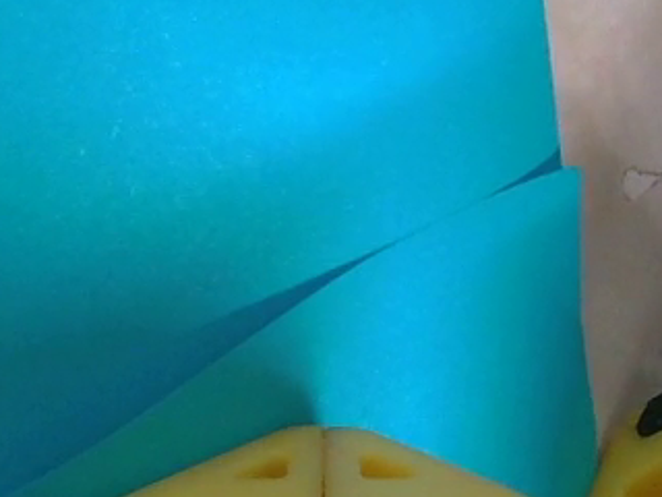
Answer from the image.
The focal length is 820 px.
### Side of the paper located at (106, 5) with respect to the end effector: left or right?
left

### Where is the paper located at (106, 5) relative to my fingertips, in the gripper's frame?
0.020 m to the left, 0.053 m up and 0.006 m forward

